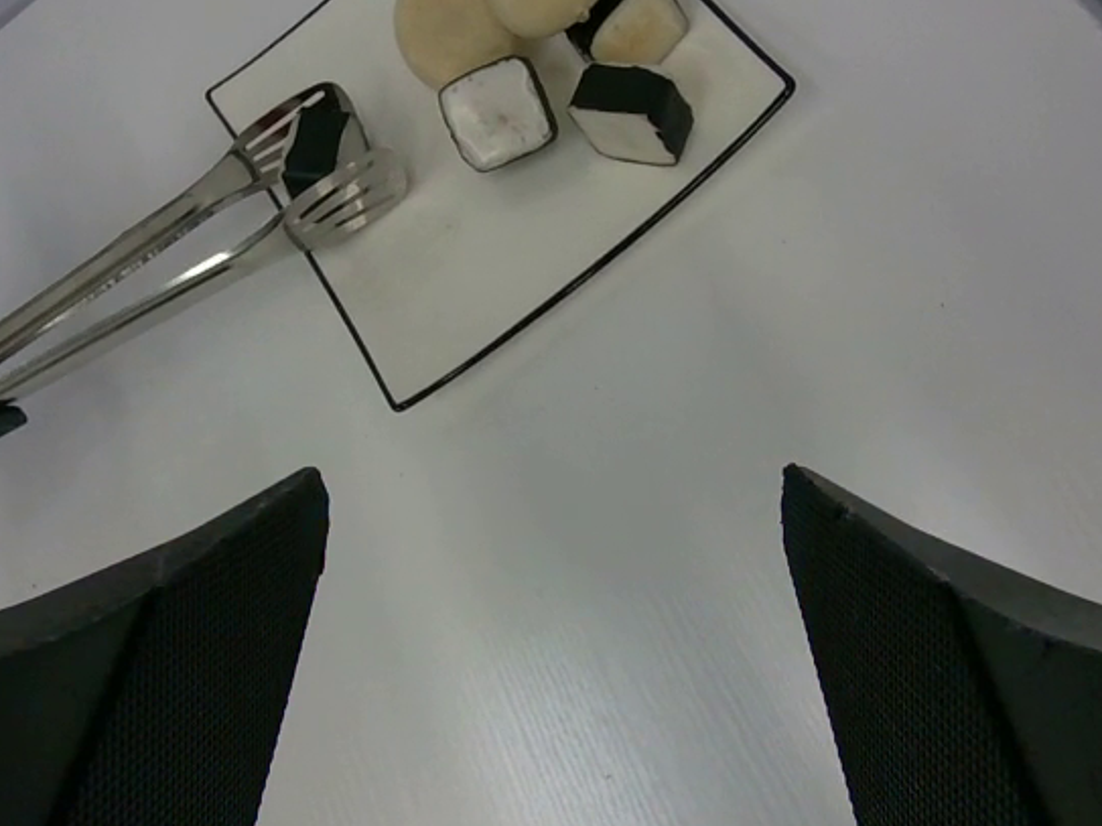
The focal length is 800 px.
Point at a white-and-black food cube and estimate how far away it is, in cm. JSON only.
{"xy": [632, 110], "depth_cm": 30.5}
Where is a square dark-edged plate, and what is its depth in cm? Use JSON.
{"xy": [433, 287], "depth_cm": 37.1}
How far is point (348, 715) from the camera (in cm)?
34.7
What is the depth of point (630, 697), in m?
0.311
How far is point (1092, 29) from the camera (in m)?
0.305
